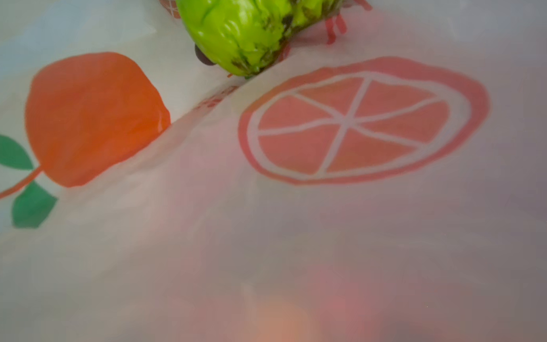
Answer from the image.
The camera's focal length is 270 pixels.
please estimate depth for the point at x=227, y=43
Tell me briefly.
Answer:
The depth is 3.8 in.
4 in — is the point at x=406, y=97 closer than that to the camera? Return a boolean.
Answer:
true
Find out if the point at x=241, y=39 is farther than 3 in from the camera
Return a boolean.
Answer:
true
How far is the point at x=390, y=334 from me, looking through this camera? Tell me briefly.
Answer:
1.7 in.
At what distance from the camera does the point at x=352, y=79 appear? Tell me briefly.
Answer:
That's 3.0 in.
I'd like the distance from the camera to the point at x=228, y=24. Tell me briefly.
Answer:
The point at x=228, y=24 sits about 3.6 in away.
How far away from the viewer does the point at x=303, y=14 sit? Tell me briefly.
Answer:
It's roughly 3.7 in from the lens.
